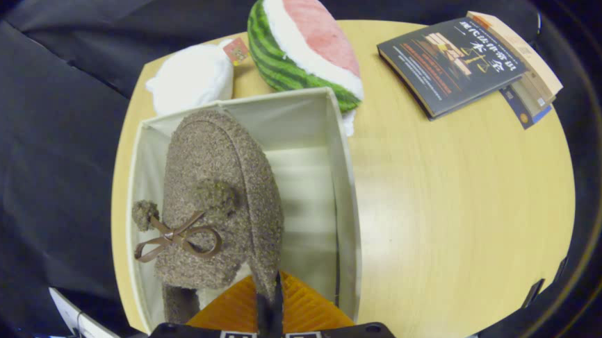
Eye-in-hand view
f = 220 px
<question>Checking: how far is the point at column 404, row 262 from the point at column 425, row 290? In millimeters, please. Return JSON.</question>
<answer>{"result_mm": 73}</answer>
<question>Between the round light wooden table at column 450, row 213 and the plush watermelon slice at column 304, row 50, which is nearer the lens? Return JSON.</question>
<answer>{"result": "plush watermelon slice"}</answer>
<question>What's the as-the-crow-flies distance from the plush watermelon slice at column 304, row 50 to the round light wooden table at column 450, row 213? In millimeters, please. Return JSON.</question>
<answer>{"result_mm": 333}</answer>
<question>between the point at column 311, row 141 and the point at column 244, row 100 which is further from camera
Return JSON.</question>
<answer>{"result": "point at column 311, row 141"}</answer>
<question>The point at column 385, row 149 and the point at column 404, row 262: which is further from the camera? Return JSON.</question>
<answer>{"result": "point at column 385, row 149"}</answer>
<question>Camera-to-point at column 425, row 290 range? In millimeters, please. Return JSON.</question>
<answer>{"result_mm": 251}</answer>
